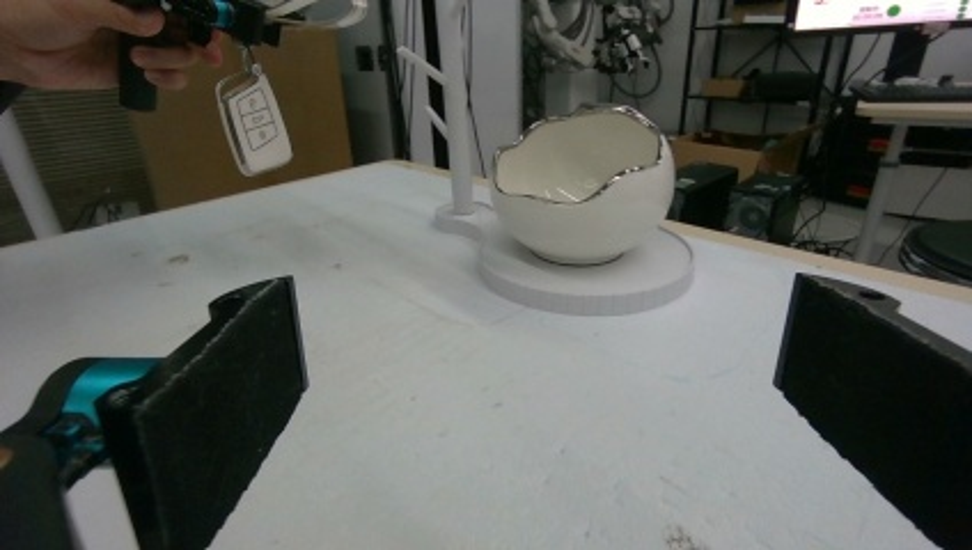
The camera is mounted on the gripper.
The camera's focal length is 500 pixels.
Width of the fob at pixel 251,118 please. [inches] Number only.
1.3
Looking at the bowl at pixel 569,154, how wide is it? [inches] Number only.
4.9
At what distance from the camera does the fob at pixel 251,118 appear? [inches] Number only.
12.6
